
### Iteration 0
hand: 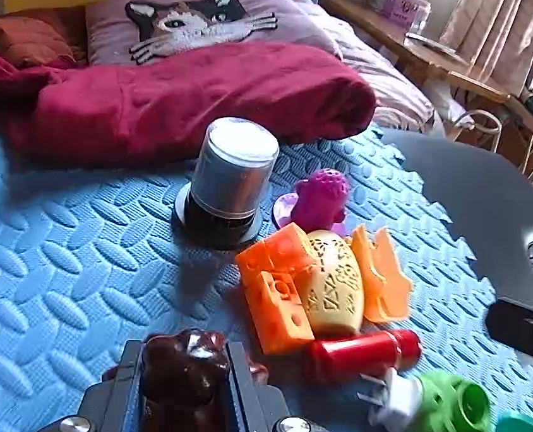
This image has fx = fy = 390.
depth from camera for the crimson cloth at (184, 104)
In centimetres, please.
28.0 cm, roughly.
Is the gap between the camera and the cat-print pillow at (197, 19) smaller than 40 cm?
No.

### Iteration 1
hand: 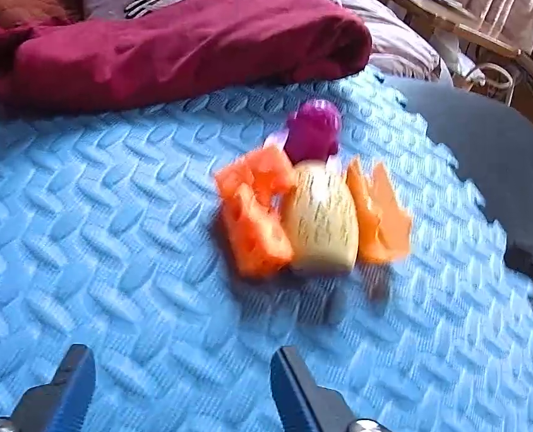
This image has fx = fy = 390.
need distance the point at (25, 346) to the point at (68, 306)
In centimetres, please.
Somewhere around 2.8 cm.
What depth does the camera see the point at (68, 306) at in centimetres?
Roughly 15.5 cm.
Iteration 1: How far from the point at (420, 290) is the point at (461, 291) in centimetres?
Estimated: 3.8 cm.

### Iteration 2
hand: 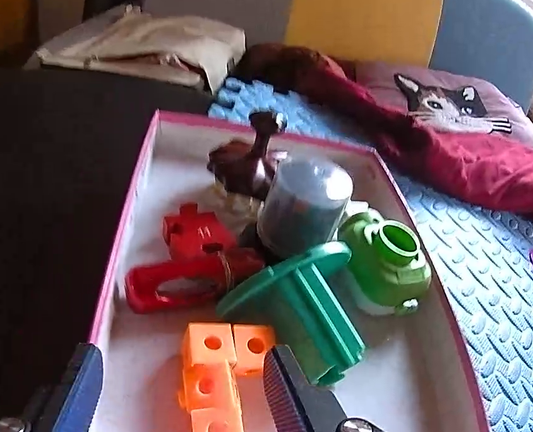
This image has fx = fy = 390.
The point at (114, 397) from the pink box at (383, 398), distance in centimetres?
About 13.5 cm, straight-line.
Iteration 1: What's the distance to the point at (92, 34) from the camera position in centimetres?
Maybe 25.3 cm.
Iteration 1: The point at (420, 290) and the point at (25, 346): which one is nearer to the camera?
The point at (25, 346) is closer.
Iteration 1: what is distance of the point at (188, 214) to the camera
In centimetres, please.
The camera is 20.7 cm from the point at (188, 214).
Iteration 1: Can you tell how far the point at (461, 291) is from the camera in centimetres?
Looks like 23.3 cm.
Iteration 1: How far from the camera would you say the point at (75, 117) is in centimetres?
Close to 23.7 cm.
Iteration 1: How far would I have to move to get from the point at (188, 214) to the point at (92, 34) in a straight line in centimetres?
Looks like 17.2 cm.
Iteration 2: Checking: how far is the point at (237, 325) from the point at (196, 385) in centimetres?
That's roughly 3.5 cm.
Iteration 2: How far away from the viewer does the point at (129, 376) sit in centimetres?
Depth: 15.6 cm.
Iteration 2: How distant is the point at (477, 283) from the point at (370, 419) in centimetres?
Roughly 17.4 cm in a straight line.
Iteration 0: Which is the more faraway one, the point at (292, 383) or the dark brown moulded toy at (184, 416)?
the point at (292, 383)
